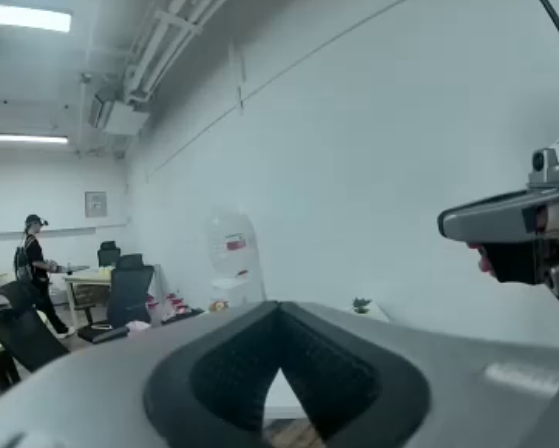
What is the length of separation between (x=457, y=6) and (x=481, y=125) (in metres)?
0.540

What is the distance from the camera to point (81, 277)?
8.205 ft

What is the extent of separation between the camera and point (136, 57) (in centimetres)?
186.7

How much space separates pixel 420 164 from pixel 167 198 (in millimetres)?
2788

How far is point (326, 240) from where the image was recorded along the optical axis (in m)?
1.248

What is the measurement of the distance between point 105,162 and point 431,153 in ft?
18.862

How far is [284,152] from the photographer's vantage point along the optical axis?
1.366 meters

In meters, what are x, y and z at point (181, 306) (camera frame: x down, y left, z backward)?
(0.820, 0.937, -2.150)

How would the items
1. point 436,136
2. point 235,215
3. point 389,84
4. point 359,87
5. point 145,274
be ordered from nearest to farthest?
point 436,136 < point 389,84 < point 359,87 < point 235,215 < point 145,274

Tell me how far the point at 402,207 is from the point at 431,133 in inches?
13.26

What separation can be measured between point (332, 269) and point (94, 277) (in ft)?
9.424

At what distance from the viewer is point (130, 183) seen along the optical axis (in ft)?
13.967

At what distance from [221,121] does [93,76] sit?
212.3 cm

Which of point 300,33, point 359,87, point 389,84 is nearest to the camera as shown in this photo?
point 389,84

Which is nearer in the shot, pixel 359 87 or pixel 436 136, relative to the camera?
pixel 436 136

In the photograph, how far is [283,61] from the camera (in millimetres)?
1263

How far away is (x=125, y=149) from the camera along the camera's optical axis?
4335 millimetres

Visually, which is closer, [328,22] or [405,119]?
[405,119]

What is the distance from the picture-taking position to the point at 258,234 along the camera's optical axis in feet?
5.337

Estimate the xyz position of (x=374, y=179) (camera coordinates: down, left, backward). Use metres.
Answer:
(-0.194, -0.438, -1.018)

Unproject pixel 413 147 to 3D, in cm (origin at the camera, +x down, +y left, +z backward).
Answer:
(-30.8, -56.7, -87.2)

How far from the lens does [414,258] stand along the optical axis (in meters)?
0.942

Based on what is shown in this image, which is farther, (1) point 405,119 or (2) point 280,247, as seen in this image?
(2) point 280,247
